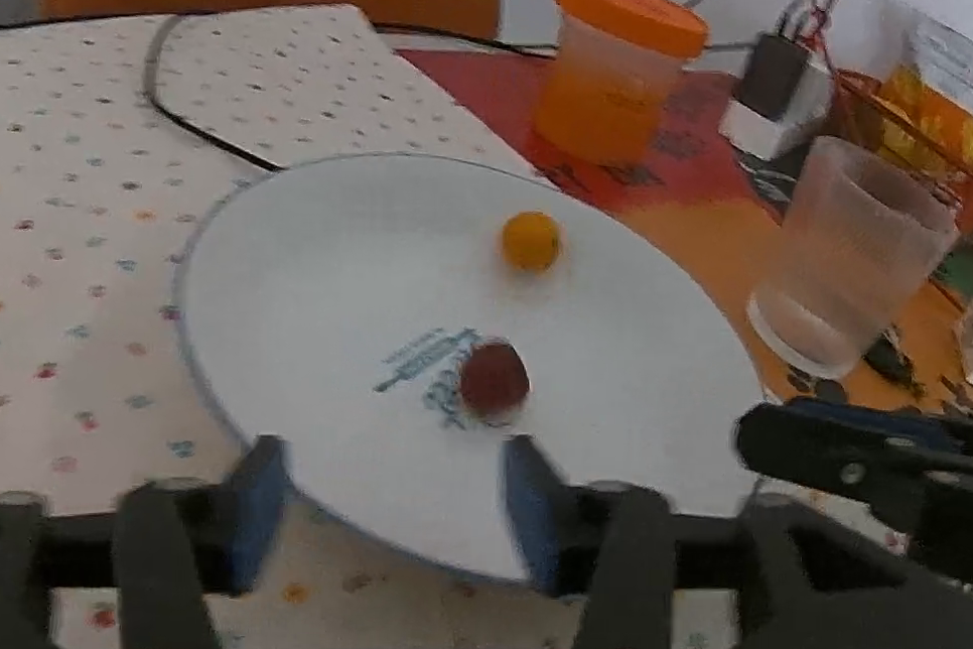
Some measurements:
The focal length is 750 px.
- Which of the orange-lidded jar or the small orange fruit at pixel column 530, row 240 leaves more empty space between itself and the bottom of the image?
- the orange-lidded jar
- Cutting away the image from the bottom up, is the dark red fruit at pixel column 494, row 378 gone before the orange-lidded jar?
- yes
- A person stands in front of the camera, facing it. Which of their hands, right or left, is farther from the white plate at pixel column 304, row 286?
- left
